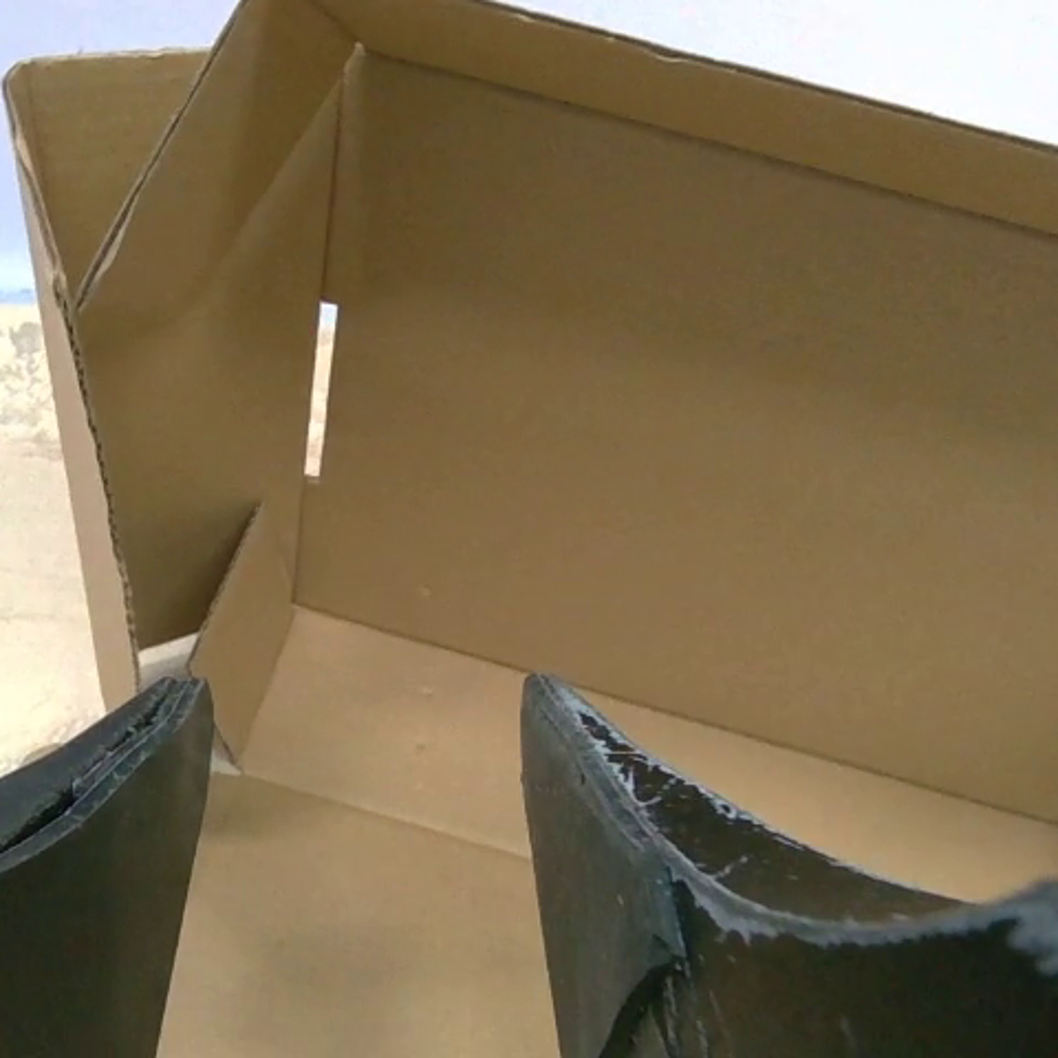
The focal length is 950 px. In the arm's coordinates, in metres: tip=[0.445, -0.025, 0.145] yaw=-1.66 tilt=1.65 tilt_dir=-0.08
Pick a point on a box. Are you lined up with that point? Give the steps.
Box: pixel (827, 397)
Going straight down, the gripper lands at: (314, 1017)
Error right in the picture ≈ 0.103 m
Error up in the picture ≈ 0.087 m
Picture right, in the arm's axes = (cos(yaw), sin(yaw)) = (cos(-1.66), sin(-1.66)) = (-0.089, -0.996)
Picture up, in the arm's axes = (-sin(yaw), cos(yaw)) = (0.996, -0.089)
Move = error right × picture right + error up × picture up = 0.103 × (-0.089, -0.996) + 0.087 × (0.996, -0.089) = (0.077, -0.110) m
Target = tip + move = (0.445, -0.025) + (0.077, -0.110) = (0.522, -0.135) m
Distance to move = √(0.077² + (-0.110)²) = 0.134 m
Lined up (within 0.02 m)? 0.134 ≥ 0.02, so no
